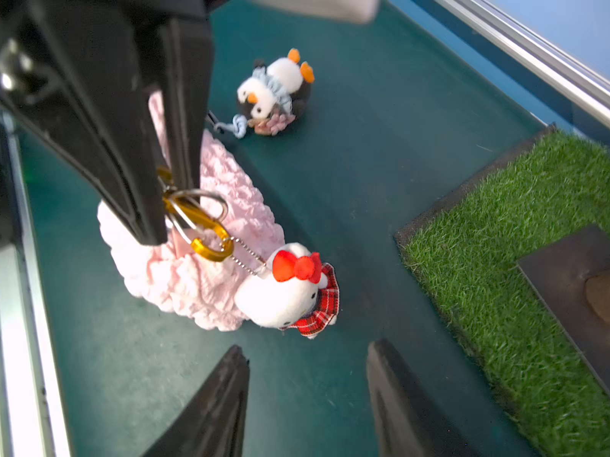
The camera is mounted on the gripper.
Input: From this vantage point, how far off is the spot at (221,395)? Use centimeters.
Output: 7.7 cm
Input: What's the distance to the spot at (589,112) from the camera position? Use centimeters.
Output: 36.4 cm
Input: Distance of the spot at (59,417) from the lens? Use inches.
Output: 9.3 in
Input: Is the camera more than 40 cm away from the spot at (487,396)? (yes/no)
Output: no
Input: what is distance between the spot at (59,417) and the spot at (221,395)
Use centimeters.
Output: 28.2 cm
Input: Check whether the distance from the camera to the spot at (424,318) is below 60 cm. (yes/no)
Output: yes
